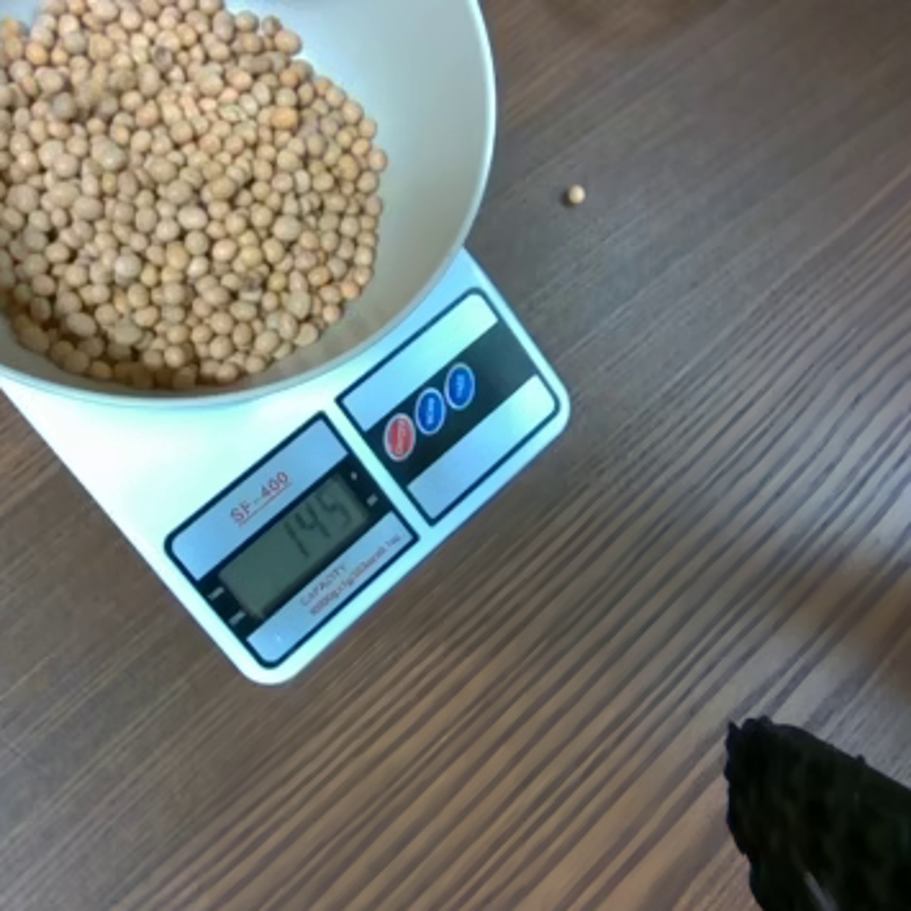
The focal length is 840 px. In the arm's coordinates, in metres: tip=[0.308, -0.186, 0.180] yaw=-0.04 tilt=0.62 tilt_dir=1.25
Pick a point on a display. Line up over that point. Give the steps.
Display: at (273, 565)
Spot straight below the gripper: (251, 643)
Error right in the picture ~ 0.006 m
Error up in the picture ~ 0.024 m
Picture right, in the arm's axes = (cos(yaw), sin(yaw)) = (cos(-0.04), sin(-0.04)) = (0.999, -0.040)
Picture up, in the arm's axes = (-sin(yaw), cos(yaw)) = (0.040, 0.999)
Move = error right * picture right + error up * picture up = 0.006 * (0.999, -0.040) + 0.024 * (0.040, 0.999) = (0.007, 0.024) m
Target = tip + move = (0.308, -0.186) + (0.007, 0.024) = (0.315, -0.162) m
Distance to move = sqrt(0.007**2 + 0.024**2) = 0.025 m
Lined up before moving (within 0.02 m)? 0.025 >= 0.02, so no
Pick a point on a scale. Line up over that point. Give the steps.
Scale: at (286, 499)
Spot straight below the gripper: (251, 643)
Error right in the picture ~ 0.010 m
Error up in the picture ~ 0.046 m
Picture right, in the arm's axes = (cos(yaw), sin(yaw)) = (cos(-0.04), sin(-0.04)) = (0.999, -0.040)
Picture up, in the arm's axes = (-sin(yaw), cos(yaw)) = (0.040, 0.999)
Move = error right * picture right + error up * picture up = 0.010 * (0.999, -0.040) + 0.046 * (0.040, 0.999) = (0.012, 0.046) m
Target = tip + move = (0.308, -0.186) + (0.012, 0.046) = (0.320, -0.140) m
Distance to move = sqrt(0.012**2 + 0.046**2) = 0.048 m
Lined up before moving (within 0.02 m)? 0.048 >= 0.02, so no
